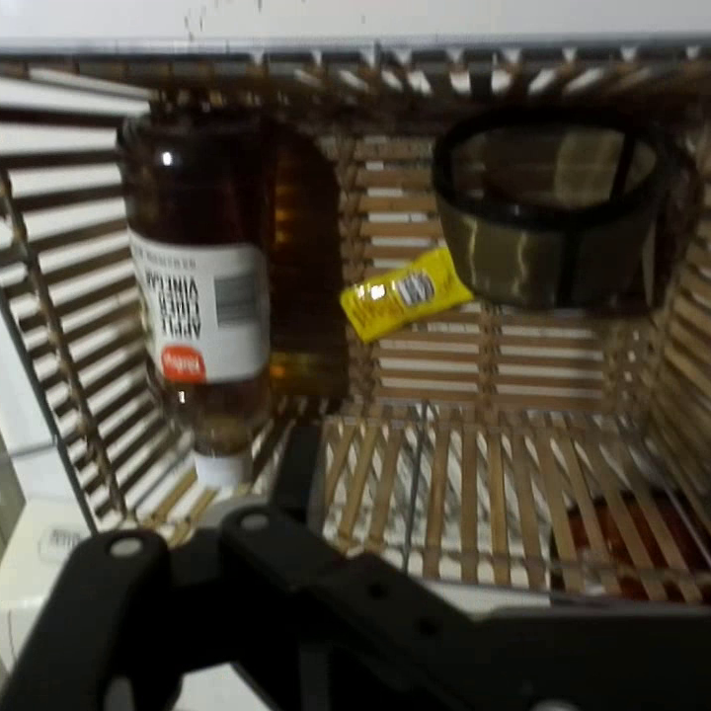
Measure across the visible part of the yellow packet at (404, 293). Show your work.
Real size ≈ 3.2 cm
Edge pixels: (393, 270), (417, 321)
Size in the image = √((417 - 393)² + (321 - 270)²) = 56 px
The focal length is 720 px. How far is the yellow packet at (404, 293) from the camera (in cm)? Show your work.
Distance from the camera = focal length · real size / size in the image = 720 · 3.2 / 56 = 41.1 cm
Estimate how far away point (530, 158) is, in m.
0.341
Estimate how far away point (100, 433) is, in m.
0.381
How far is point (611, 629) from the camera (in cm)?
9.3
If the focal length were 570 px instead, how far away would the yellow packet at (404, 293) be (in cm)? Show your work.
Distance from the camera = focal length · real size / size in the image = 570 · 3.2 / 56 = 32.6 cm
